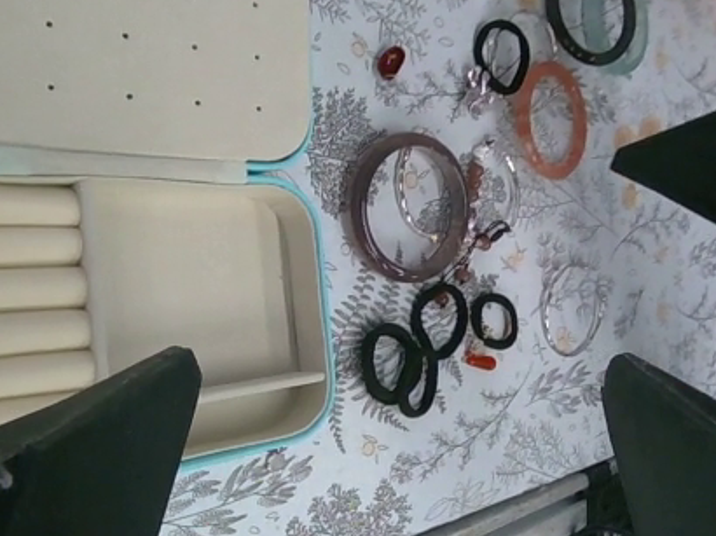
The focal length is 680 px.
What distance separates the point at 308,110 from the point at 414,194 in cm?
9.7

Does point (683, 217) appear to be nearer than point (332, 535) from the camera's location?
No

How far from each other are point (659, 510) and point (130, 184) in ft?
0.677

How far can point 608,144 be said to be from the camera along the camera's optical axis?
0.486 m

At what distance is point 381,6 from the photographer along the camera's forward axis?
0.351 metres

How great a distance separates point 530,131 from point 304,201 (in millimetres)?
186

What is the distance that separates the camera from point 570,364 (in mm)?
462

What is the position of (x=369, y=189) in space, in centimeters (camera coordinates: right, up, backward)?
(0.6, 3.8, -33.1)

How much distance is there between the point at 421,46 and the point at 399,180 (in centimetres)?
7.6

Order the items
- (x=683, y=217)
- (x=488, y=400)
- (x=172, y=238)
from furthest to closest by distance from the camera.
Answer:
(x=683, y=217), (x=488, y=400), (x=172, y=238)

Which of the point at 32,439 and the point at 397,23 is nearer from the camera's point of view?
the point at 32,439

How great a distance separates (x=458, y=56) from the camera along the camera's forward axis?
0.386m

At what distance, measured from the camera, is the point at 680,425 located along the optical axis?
106mm

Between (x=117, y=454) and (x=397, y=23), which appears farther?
(x=397, y=23)

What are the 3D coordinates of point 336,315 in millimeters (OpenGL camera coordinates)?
(-10, -23, -337)

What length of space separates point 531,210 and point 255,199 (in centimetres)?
20.7

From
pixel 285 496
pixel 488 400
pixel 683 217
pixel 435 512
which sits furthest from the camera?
pixel 683 217

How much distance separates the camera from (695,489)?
0.327 feet

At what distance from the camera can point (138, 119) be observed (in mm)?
249

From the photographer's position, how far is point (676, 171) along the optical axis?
33.5 centimetres

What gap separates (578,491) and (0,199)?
1.350ft

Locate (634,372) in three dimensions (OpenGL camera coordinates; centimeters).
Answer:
(5.5, -2.1, -13.0)

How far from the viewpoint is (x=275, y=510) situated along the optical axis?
0.318 meters
